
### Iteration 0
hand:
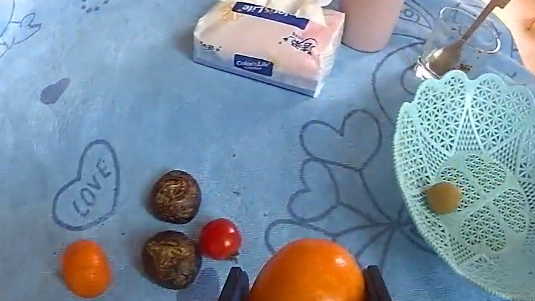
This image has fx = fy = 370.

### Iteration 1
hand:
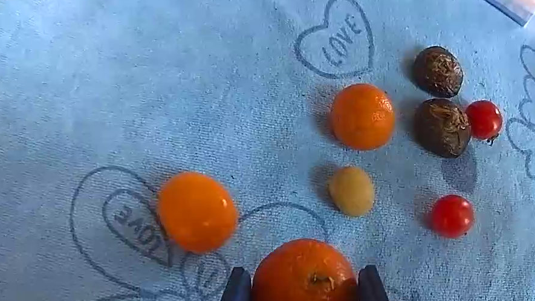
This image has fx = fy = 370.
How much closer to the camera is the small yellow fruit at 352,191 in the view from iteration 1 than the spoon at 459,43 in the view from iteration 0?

12.1 centimetres.

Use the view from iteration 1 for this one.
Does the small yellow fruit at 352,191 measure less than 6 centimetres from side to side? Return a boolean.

True

